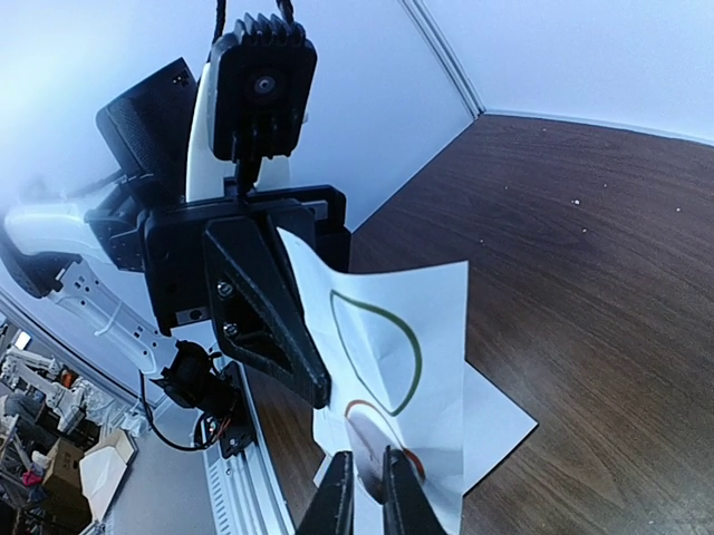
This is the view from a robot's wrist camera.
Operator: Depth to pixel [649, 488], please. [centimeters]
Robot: around 19.6 centimeters
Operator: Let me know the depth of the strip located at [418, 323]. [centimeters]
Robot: around 7.6 centimeters
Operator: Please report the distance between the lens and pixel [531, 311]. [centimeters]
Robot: around 38.1 centimeters
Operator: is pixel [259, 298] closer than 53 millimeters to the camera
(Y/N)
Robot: N
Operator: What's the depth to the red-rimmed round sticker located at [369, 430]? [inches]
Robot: around 3.8 inches
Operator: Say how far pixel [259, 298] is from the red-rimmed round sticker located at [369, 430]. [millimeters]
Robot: around 58 millimeters
